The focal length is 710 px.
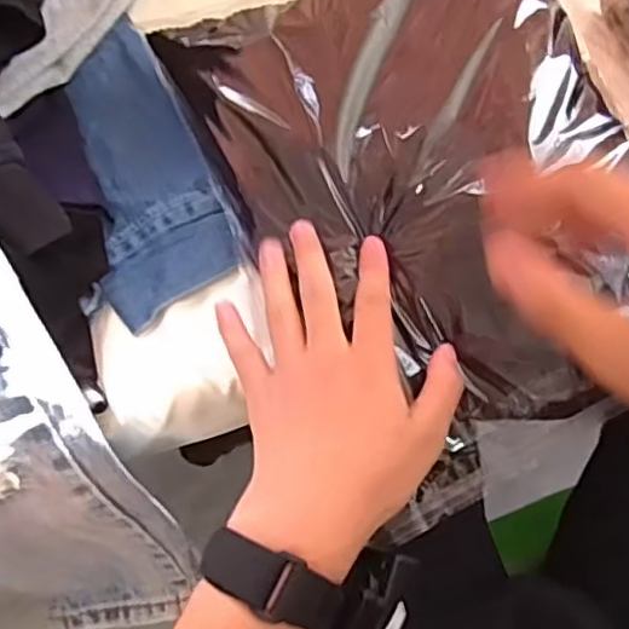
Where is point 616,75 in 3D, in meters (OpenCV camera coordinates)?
(0.208, -0.165, 0.464)

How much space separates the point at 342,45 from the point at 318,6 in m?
0.048

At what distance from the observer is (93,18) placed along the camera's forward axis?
56.5 cm

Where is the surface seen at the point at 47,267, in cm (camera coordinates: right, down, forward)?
(-15.2, -2.7, 45.4)

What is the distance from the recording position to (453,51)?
407 mm

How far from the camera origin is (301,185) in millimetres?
427

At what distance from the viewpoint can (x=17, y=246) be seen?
1.425ft

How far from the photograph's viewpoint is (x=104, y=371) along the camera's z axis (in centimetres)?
45.5

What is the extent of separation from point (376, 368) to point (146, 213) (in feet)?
0.650

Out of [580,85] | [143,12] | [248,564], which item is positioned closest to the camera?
[248,564]

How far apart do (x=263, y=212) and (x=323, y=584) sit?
22.2 cm

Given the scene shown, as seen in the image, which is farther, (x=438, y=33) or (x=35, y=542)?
(x=35, y=542)

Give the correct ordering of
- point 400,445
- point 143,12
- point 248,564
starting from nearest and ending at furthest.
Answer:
point 248,564, point 400,445, point 143,12

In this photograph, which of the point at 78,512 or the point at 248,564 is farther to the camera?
the point at 78,512

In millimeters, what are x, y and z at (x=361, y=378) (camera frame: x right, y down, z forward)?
(26, 33, 369)

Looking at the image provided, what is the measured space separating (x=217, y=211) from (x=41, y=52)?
18.1 cm

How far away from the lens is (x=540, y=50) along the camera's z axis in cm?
40.1

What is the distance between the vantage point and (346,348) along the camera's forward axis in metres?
0.379

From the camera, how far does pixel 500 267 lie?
0.255 meters

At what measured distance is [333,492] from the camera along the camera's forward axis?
1.110 ft

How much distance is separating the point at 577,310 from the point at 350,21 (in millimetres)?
288

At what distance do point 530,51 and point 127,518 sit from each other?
359 millimetres
